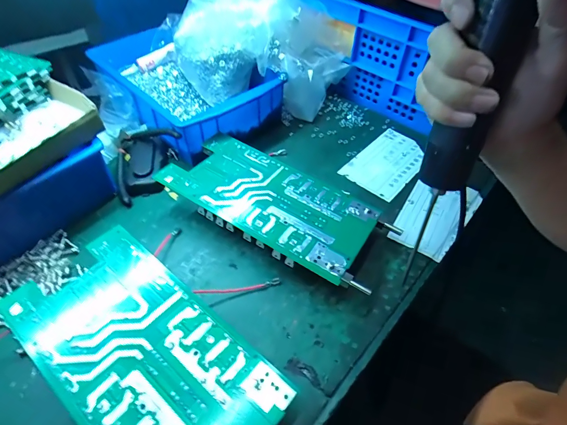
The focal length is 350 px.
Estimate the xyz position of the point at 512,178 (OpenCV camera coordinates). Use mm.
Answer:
(186, -27, 281)

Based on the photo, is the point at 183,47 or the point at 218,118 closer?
the point at 218,118

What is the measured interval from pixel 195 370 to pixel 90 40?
139.5cm

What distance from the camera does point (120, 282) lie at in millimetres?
342

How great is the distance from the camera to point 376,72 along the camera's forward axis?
597 mm

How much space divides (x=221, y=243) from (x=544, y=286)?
56.0 centimetres

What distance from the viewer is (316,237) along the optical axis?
0.387 meters

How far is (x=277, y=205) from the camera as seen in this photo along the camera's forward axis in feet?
1.371

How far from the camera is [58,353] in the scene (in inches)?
11.59

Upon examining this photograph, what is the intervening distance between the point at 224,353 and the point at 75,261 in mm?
225

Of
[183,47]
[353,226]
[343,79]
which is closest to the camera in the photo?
[353,226]

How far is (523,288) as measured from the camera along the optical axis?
61.3 cm

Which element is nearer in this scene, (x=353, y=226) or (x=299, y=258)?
(x=299, y=258)

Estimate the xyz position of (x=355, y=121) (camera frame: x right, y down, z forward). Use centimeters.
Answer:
(12.6, -16.1, 60.9)

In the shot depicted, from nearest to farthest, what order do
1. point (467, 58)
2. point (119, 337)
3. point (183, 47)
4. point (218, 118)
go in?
point (467, 58) < point (119, 337) < point (218, 118) < point (183, 47)

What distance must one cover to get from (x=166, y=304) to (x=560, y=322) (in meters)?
0.681

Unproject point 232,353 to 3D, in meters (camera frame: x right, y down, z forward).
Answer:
(-0.045, 0.124, 0.304)

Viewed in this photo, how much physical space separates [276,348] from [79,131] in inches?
13.11

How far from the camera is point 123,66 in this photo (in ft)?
2.030

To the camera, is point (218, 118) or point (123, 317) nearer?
point (123, 317)

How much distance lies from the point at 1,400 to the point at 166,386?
16.2 cm

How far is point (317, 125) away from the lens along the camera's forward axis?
23.43 inches

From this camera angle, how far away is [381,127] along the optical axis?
1.933 ft
